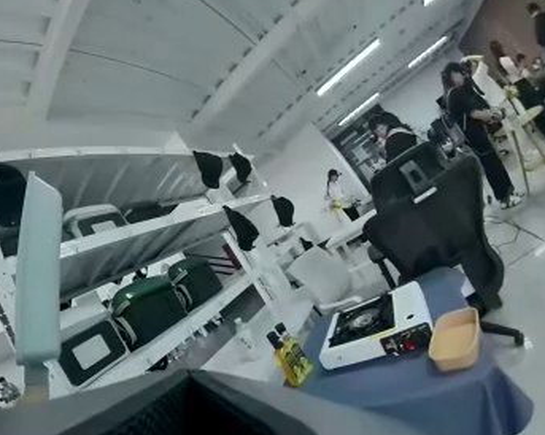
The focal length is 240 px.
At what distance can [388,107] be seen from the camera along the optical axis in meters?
5.55

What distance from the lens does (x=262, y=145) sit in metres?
5.05

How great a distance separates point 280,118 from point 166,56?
9.853 ft

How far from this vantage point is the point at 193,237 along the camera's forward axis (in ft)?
5.51

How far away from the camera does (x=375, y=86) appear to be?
5595mm

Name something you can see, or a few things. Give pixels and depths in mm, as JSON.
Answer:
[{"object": "stove", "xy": [377, 326], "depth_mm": 696}, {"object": "pan", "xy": [38, 284], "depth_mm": 125}]

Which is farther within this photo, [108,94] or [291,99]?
[291,99]

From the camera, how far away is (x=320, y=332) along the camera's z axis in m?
1.03

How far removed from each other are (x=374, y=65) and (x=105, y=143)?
548.5cm

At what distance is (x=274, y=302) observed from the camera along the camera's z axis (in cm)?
216.4

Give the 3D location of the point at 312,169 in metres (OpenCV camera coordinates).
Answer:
(0.895, -1.076, 5.589)

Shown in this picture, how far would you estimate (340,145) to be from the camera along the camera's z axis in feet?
19.14

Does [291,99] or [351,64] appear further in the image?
[291,99]

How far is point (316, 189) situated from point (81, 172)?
196.82 inches

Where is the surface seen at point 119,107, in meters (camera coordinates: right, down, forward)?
(-1.366, -1.125, 1.925)

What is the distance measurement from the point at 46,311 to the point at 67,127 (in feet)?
6.87

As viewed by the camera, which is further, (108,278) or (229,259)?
(229,259)

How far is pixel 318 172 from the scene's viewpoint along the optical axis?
18.266 ft
